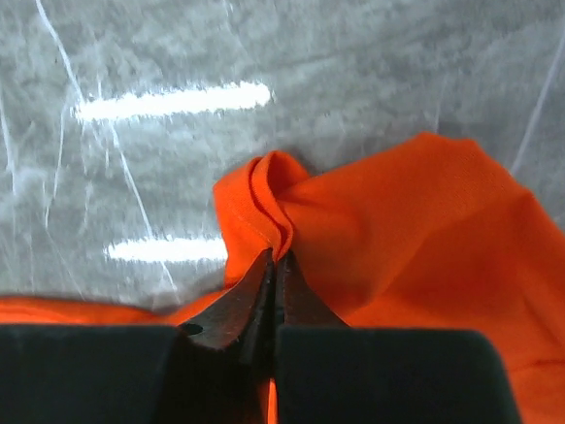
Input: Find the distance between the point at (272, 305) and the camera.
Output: 98 millimetres.
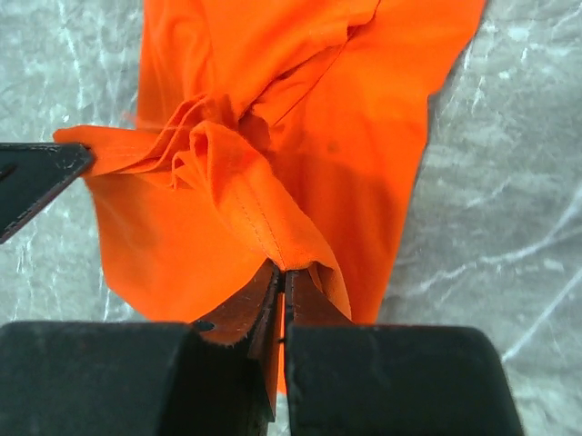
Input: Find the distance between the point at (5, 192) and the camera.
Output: 186 millimetres.
